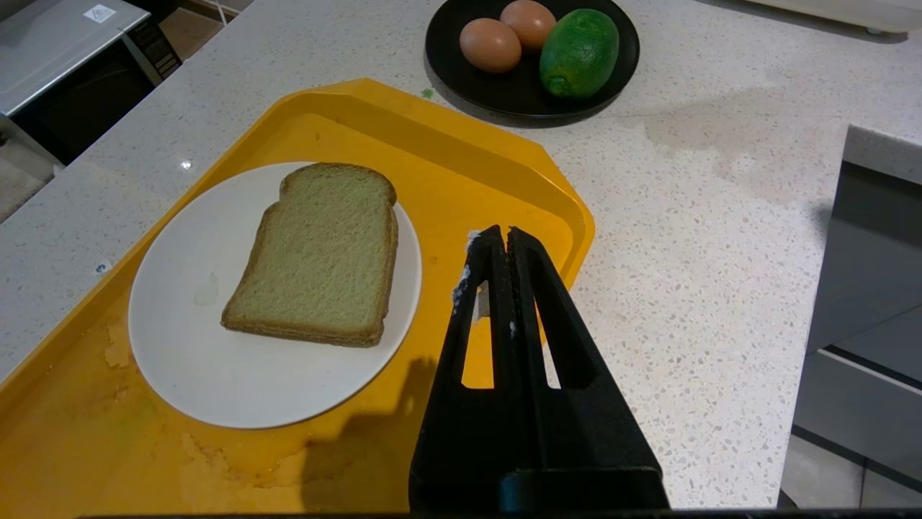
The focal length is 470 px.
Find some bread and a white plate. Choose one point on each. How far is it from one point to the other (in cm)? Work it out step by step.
Bread: at (312, 293), depth: about 32.1 cm
White plate: at (245, 380), depth: about 30.6 cm
Gap in the image plane: about 7.0 cm
Depth gap = 32.1 - 30.6 = 1.5 cm
Straight-line distance = sqrt(gap in the image plane^2 + depth gap^2) = sqrt(7.0^2 + 1.5^2) = 7.2 cm
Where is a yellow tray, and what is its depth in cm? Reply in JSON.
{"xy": [104, 453], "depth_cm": 29.7}
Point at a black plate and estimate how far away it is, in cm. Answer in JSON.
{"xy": [510, 92], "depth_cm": 43.0}
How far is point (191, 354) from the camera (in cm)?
31.7
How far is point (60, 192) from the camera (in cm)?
39.6
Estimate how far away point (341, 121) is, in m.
0.420
